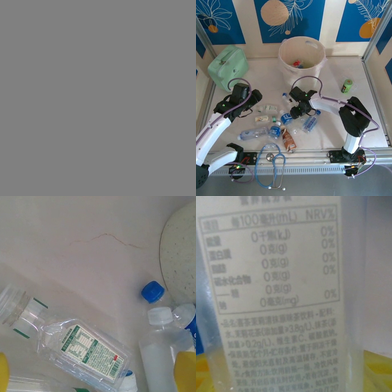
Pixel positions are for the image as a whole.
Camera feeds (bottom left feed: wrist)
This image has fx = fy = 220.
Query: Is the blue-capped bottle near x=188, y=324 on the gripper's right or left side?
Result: Right.
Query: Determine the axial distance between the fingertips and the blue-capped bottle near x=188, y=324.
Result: 0.183 metres.
